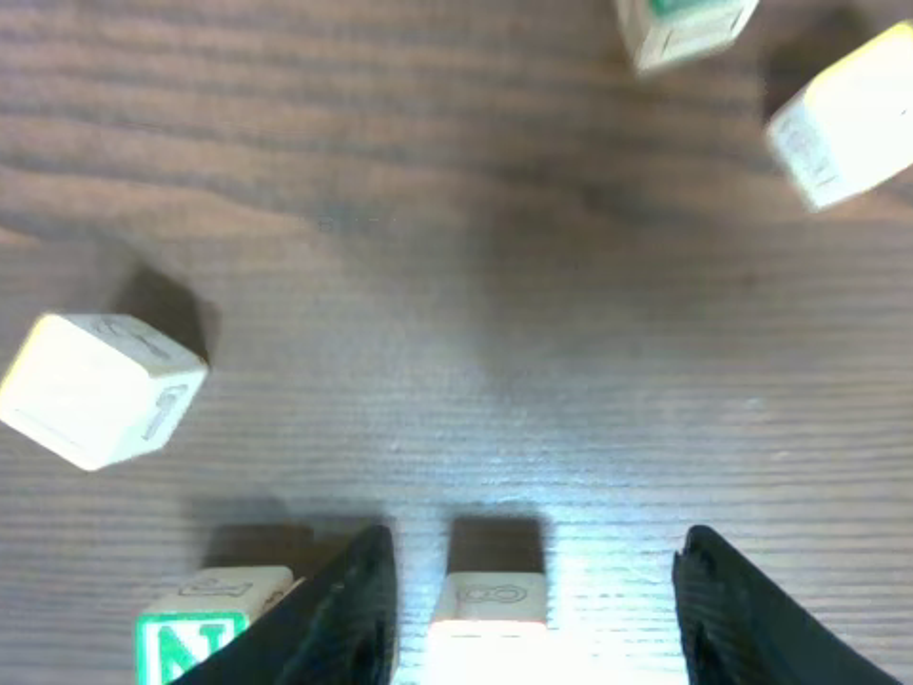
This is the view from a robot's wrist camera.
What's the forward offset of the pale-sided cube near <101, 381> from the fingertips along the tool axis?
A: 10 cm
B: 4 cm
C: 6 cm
C: 6 cm
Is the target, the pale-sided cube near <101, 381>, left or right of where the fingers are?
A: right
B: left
B: left
